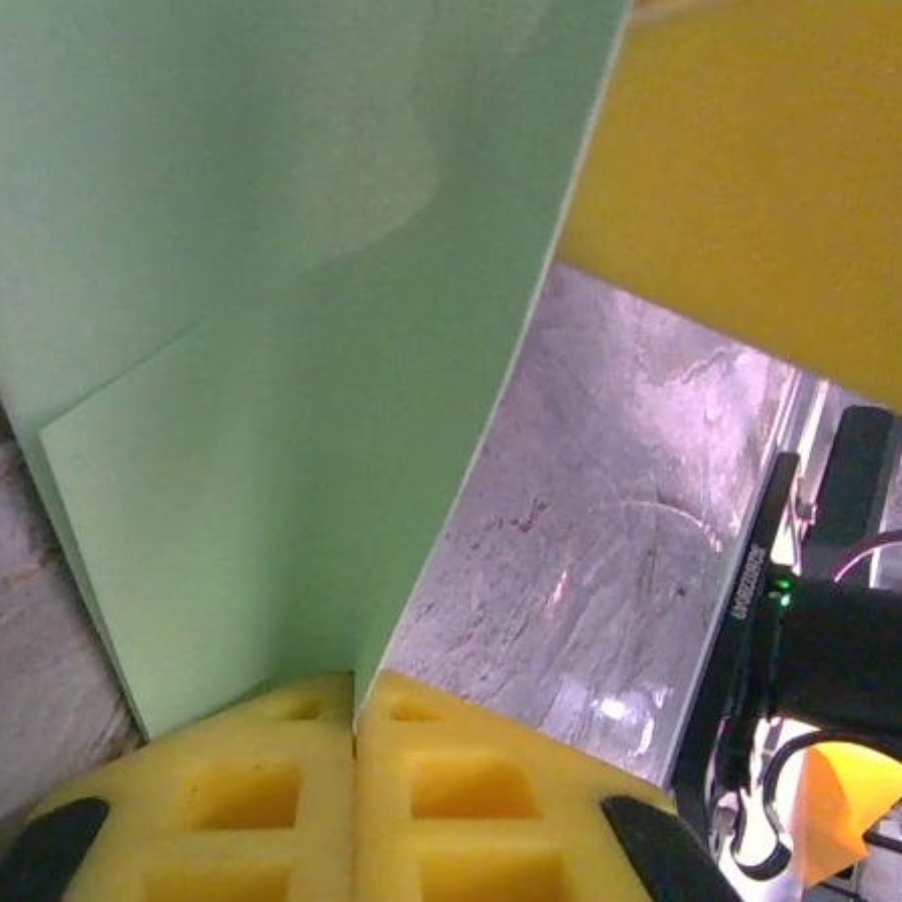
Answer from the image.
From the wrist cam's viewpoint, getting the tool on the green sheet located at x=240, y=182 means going up.
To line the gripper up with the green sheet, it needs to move 1.0 cm to the left.
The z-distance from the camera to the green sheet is 6.8 cm.
